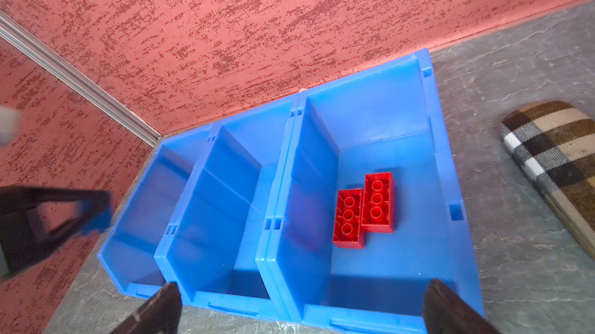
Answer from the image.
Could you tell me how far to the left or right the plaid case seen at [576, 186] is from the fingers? About 0.23 m to the right.
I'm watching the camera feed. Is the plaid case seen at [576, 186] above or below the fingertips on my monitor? In the image, the plaid case seen at [576, 186] is above the fingertips.
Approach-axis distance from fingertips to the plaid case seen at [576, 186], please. Estimated 0.10 m.
